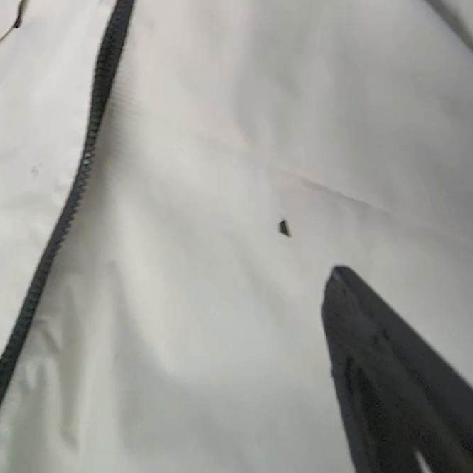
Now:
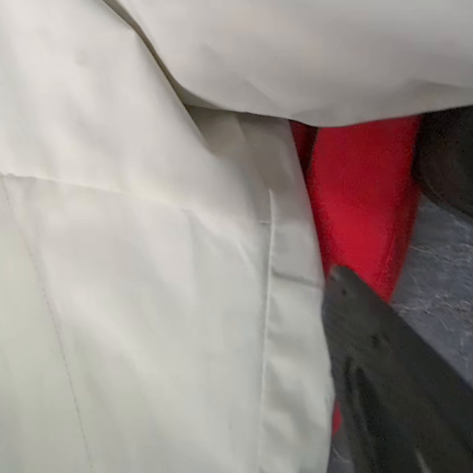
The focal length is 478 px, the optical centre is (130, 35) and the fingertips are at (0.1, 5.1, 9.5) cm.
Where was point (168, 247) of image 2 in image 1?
out of view
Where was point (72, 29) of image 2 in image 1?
[444, 79]
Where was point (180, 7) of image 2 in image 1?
out of view
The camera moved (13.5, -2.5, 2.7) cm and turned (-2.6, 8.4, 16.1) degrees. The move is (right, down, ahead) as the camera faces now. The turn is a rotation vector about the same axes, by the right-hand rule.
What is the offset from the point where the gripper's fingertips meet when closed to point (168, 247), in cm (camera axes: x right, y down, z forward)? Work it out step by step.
Same point in image 1: out of view, so can't triangulate
Estimated depth ≈ 18.1 cm
Right of the camera ≈ 1.4 cm
Down from the camera ≈ 7.5 cm
Offset = (right, down, depth) - fingertips = (1.4, 7.5, 18.1) - (0.1, 5.1, 9.5) = (1.3, 2.4, 8.6) cm
Would the fingertips close on that exact spot? no
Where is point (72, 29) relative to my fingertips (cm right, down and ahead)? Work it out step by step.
Same point in image 1: (444, 79)
Lens distortion: small
Without the rotation = (444, 79) rotated by (2.6, -8.4, -16.1) degrees = (350, -18)
Disparity in x = 350 - 72 = 278 px
Pixels from centre = 350 - 130 = 220 px
Depth = (focal length * move right - pixels from centre * move ahead) / disparity = (478 * 13.5 - 220 * 2.7) / 278 = (6453 - 594) / 278 = 5859 / 278 = 21.1 cm
Right of the camera = (x - centre x) * depth / focal length = (72 - 130) * 21.1 / 478 = -2.6 cm
Down from the camera = (y - centre y) * depth / focal length = (29 - 35) * 21.1 / 478 = -0.3 cm
Offset = (right, down, depth) - fingertips = (-2.6, -0.3, 21.1) - (0.1, 5.1, 9.5) = (-2.7, -5.4, 11.6) cm
Would the fingertips close on that exact spot? no
